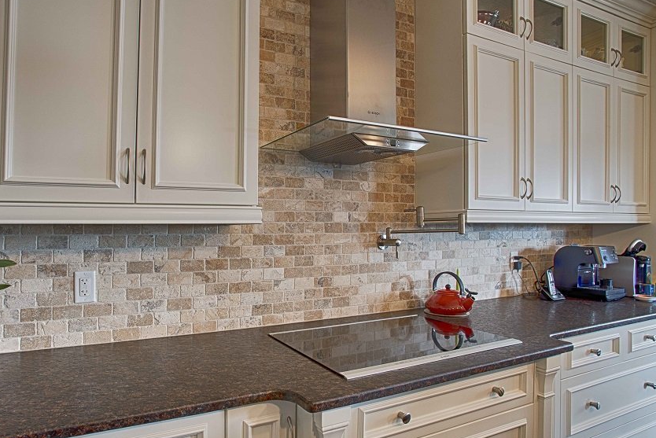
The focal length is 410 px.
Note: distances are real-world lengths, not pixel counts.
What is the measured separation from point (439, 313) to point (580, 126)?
1451mm

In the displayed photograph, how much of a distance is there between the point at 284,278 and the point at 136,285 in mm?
660

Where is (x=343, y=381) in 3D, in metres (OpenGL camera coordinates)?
(0.04, -0.49, -1.21)

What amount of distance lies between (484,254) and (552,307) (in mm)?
446

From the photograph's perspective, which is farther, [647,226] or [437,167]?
[647,226]

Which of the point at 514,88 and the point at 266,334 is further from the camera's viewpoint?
the point at 514,88

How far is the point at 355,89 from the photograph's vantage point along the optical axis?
1.75 metres

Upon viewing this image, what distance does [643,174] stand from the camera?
3094mm

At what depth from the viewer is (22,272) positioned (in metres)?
1.29

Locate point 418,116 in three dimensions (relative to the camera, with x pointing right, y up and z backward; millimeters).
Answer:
(468, 551, -2352)

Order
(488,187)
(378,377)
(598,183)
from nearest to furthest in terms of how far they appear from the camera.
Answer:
1. (378,377)
2. (488,187)
3. (598,183)

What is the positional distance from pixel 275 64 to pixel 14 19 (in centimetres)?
105

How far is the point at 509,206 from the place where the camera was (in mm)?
2287

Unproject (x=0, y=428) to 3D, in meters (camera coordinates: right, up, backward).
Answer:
(-0.73, -0.47, -0.79)

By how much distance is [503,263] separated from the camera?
9.05ft

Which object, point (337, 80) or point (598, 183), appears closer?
point (337, 80)

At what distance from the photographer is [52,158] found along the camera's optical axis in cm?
112

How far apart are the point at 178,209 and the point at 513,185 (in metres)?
1.76

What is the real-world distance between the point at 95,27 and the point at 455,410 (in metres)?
1.70

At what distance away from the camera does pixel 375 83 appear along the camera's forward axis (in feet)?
5.94

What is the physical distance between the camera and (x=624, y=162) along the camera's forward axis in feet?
9.68

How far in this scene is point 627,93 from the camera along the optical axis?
9.73 feet

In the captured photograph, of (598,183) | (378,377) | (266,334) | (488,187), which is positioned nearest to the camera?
(378,377)
